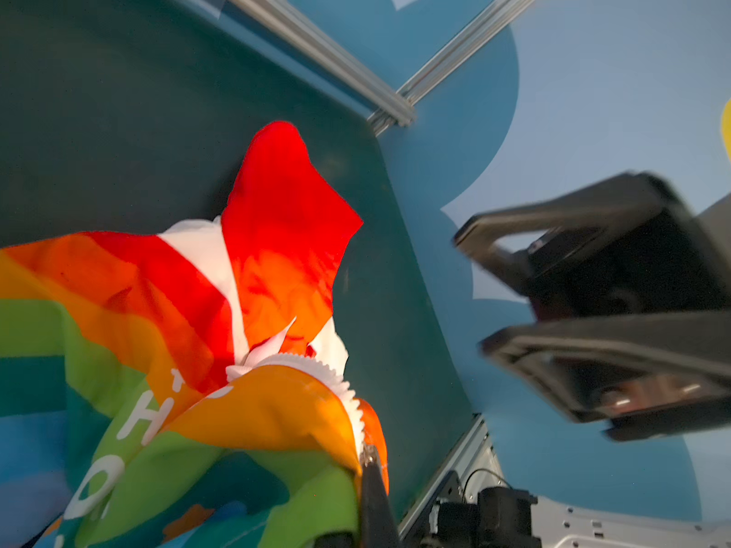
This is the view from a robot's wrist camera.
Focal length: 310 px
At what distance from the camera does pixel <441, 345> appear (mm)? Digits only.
659
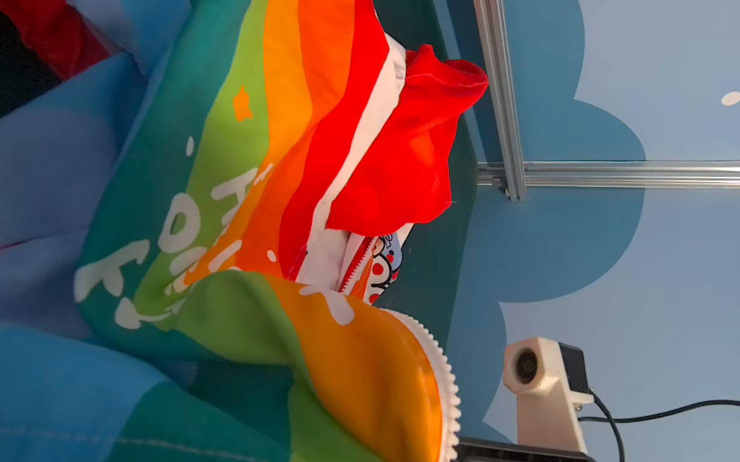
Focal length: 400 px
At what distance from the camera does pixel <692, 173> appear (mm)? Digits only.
622
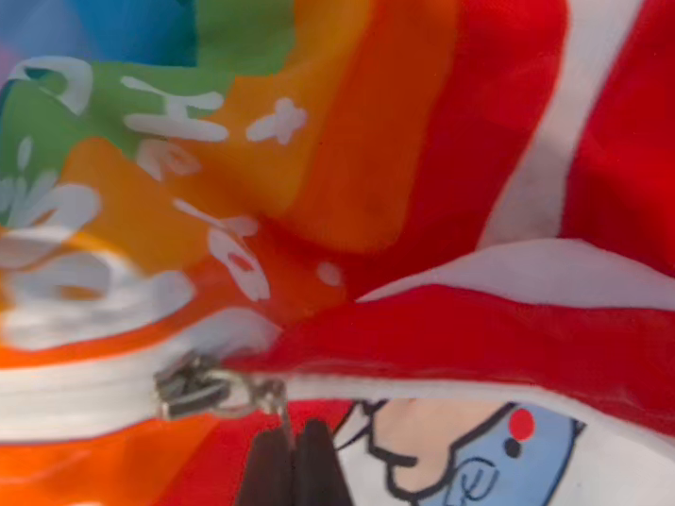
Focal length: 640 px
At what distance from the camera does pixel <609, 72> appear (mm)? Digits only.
211
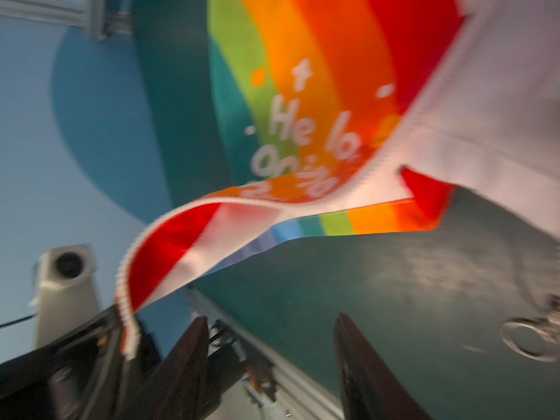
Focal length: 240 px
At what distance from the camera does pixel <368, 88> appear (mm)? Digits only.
153
